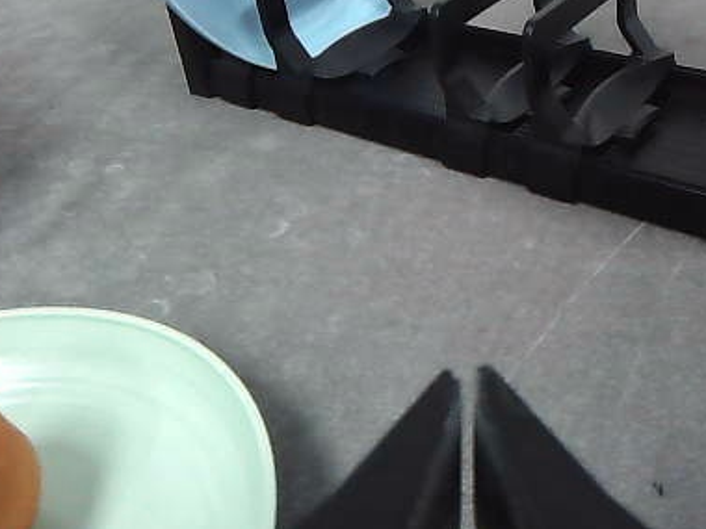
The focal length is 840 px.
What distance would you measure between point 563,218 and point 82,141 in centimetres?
26.1

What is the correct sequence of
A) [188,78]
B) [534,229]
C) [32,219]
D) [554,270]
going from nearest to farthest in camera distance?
[554,270]
[534,229]
[32,219]
[188,78]

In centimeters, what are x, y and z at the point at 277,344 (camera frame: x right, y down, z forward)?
(-2.7, 2.9, 31.8)

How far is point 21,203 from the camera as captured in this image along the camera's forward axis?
42.2 centimetres

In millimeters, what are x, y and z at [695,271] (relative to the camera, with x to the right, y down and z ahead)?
(133, 4, 316)

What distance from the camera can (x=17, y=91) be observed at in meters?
0.528

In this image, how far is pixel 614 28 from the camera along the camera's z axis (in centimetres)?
49.8

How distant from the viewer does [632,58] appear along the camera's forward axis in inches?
16.23

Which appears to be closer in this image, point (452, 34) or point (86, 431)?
point (86, 431)

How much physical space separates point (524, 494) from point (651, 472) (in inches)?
7.06

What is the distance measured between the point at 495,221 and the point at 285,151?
0.126 meters

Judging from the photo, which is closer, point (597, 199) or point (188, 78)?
point (597, 199)

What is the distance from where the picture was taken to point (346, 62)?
1.523 ft

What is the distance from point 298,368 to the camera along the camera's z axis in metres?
0.306

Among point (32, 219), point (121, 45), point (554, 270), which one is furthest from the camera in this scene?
point (121, 45)

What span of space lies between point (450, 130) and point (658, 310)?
0.135 metres

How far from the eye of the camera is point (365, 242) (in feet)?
1.182

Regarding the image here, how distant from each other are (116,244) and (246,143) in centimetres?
9.3

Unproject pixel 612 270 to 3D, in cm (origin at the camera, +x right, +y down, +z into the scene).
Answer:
(10.2, 0.3, 32.3)

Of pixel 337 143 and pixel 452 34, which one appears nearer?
pixel 452 34

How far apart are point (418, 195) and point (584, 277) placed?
9.4 cm

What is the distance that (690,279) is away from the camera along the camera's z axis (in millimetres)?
312

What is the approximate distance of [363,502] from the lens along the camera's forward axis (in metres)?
0.089
